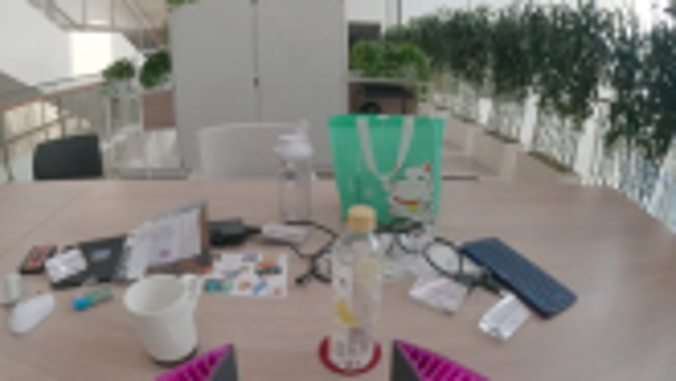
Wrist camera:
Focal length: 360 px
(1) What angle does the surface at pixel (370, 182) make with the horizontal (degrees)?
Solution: 89°
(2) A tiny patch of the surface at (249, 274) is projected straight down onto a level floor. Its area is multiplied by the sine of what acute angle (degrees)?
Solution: 89°
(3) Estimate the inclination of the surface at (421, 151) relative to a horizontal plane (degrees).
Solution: 84°
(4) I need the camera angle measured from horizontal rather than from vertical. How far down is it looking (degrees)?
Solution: 21°
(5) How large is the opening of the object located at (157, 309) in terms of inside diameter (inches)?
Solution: 3 inches
